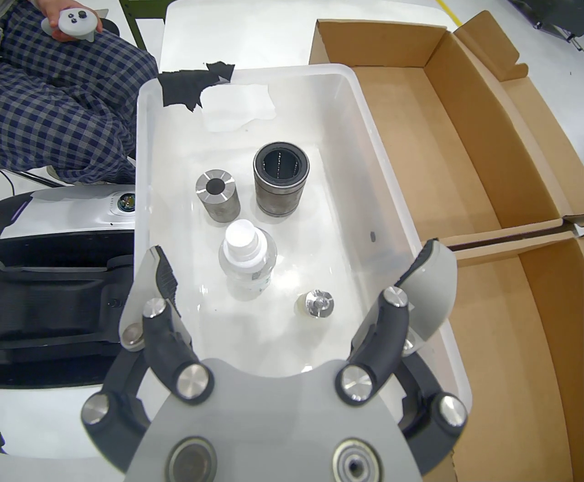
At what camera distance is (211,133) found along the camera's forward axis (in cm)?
24.6

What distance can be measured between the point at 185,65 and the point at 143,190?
0.290 metres

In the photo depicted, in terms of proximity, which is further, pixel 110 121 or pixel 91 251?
pixel 91 251

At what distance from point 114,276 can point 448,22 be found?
94.7 cm

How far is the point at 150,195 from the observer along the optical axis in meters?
0.156

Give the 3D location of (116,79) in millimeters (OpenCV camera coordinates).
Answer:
(-352, -316, 431)

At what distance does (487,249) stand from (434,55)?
0.337 metres

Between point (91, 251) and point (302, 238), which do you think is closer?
point (302, 238)

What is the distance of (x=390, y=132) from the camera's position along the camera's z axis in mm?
302

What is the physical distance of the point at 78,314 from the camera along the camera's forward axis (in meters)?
0.465

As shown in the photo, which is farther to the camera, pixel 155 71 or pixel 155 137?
pixel 155 71

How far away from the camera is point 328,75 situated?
0.668 ft

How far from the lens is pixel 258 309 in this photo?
0.730 ft

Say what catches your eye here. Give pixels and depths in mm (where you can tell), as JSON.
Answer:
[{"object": "bin", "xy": [143, 181], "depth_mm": 154}, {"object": "bottle", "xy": [247, 256]}, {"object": "cylinder", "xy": [218, 194], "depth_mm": 213}, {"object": "bearing sleeve", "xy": [281, 177]}, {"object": "stud", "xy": [317, 304], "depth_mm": 179}]

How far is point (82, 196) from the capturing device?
0.480 m

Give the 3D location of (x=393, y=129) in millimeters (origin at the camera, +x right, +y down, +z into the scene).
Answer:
(155, -145, 305)

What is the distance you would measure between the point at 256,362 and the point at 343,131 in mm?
247

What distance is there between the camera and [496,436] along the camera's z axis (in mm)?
191
